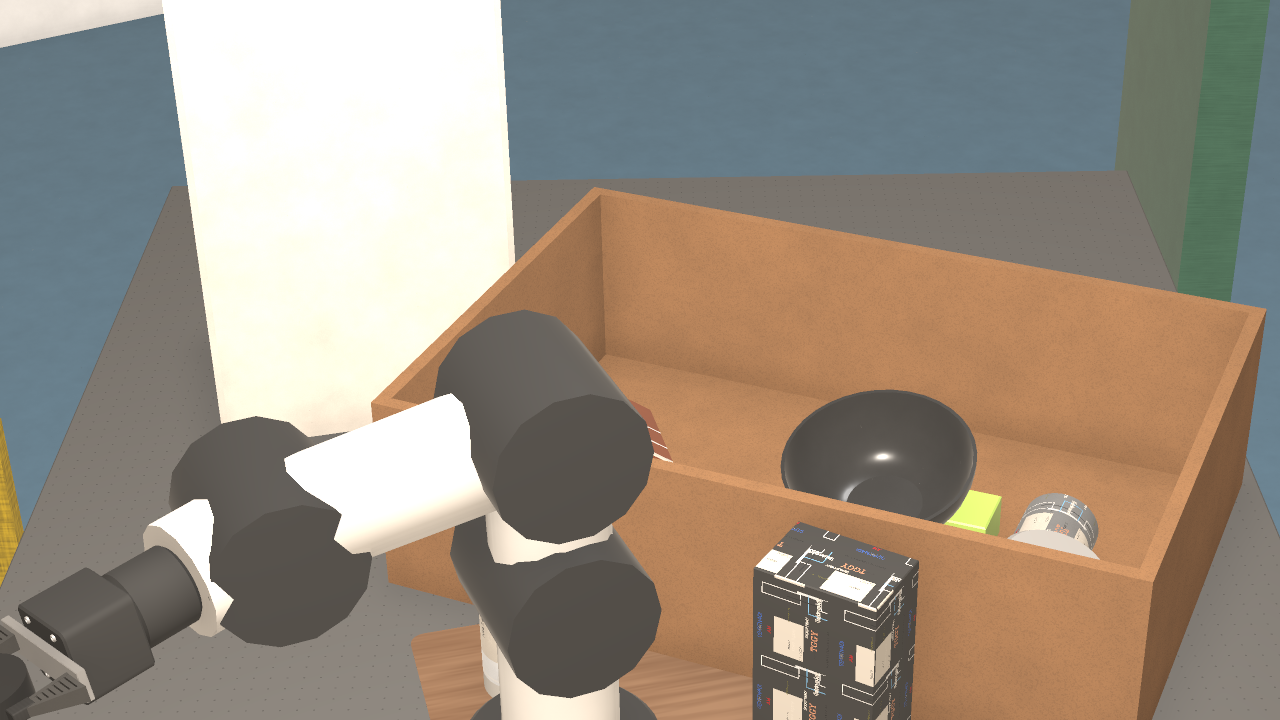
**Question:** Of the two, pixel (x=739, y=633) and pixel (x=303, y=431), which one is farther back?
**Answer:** Pixel (x=303, y=431).

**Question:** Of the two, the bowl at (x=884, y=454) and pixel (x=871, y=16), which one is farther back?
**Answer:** Pixel (x=871, y=16).

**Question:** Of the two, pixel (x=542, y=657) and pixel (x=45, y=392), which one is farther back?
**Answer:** Pixel (x=45, y=392).

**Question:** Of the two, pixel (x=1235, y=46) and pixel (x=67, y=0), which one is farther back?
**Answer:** Pixel (x=67, y=0).

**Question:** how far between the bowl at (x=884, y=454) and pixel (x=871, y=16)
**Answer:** 317 cm.

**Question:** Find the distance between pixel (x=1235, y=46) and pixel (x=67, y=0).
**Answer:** 301 cm.

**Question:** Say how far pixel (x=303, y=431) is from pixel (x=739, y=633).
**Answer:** 51 cm.

